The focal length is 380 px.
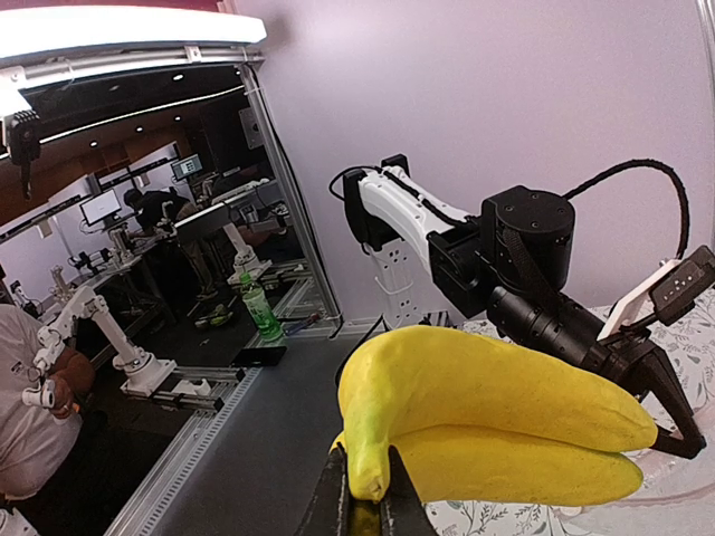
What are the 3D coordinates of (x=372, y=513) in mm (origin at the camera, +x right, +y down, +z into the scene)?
(3, 52, 69)

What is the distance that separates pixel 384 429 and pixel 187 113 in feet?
17.67

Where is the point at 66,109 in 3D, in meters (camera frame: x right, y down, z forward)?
(-3.383, -1.797, 3.244)

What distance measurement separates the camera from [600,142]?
0.66 meters

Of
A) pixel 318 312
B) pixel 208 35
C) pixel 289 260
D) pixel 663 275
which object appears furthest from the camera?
pixel 289 260

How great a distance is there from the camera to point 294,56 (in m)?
0.76

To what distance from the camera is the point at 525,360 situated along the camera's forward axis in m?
0.12

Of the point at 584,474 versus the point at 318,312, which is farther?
the point at 318,312

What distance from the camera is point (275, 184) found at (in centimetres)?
114.5

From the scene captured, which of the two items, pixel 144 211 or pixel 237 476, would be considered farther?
pixel 144 211

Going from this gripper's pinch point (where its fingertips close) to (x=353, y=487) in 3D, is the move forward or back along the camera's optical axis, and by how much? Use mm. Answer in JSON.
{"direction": "back", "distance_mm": 22}

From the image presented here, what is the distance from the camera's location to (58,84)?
13.83 inches

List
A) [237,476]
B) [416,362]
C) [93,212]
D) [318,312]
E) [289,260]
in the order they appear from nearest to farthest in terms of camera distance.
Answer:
1. [416,362]
2. [237,476]
3. [318,312]
4. [289,260]
5. [93,212]

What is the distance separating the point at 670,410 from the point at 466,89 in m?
0.69

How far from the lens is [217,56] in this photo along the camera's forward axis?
0.63m

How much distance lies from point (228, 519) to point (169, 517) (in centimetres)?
14.1

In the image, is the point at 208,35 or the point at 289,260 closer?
the point at 208,35

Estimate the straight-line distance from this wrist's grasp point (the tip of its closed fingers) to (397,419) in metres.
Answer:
0.01

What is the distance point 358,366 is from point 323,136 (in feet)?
2.61

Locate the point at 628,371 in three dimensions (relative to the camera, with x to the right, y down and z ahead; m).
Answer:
(0.166, 0.065, 0.188)

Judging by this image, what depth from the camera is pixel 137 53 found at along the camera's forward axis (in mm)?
456

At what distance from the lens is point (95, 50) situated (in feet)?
1.22

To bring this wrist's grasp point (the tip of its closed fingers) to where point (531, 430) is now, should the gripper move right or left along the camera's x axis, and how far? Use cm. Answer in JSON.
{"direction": "right", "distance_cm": 6.1}

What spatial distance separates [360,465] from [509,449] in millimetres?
72

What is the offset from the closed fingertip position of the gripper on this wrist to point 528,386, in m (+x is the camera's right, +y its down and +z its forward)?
(0.057, -0.010, 0.024)

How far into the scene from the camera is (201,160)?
4.00 metres

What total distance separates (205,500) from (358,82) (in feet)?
2.96
